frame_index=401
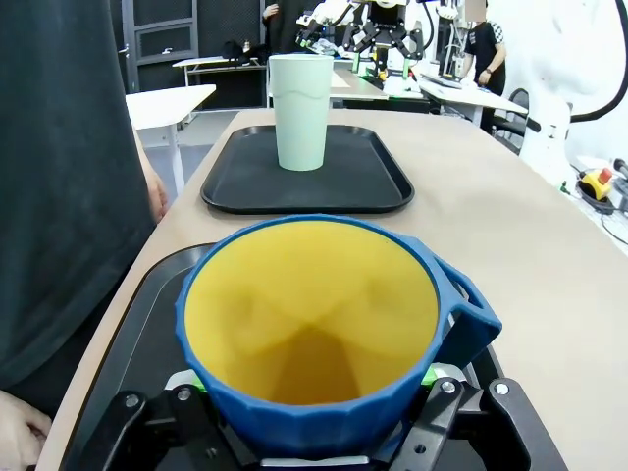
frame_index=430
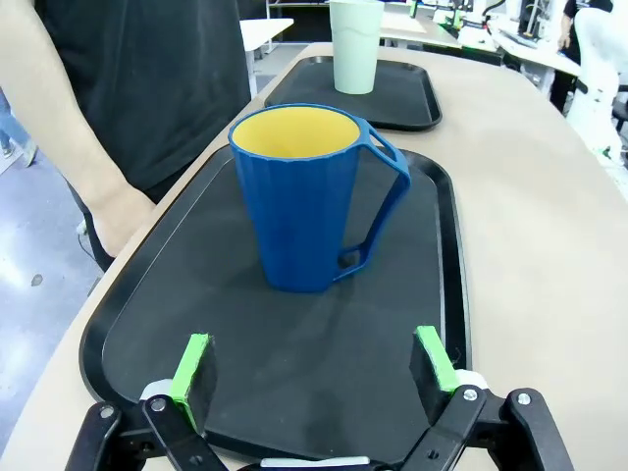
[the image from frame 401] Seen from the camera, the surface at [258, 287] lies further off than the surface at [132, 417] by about 4.9 cm.
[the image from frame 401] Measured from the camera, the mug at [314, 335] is 14.9 cm away.
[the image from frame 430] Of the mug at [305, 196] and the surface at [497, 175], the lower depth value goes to the mug at [305, 196].
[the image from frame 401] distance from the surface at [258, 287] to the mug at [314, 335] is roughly 3.6 cm
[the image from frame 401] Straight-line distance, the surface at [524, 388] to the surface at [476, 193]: 31.9 cm.
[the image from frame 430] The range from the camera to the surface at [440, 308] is 24.4 cm.
